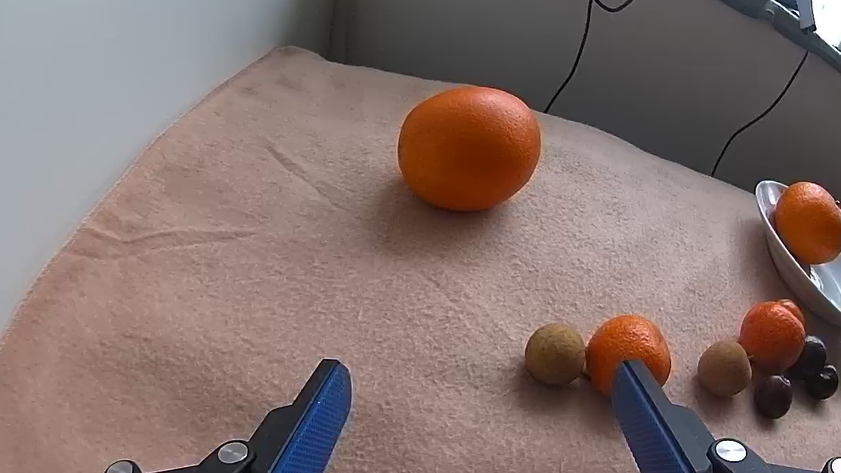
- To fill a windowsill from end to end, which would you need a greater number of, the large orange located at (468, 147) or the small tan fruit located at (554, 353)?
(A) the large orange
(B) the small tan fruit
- (B)
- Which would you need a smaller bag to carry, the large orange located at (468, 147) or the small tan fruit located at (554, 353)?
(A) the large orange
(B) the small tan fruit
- (B)
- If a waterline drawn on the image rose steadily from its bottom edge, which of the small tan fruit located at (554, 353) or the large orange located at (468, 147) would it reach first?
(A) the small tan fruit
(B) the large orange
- (A)
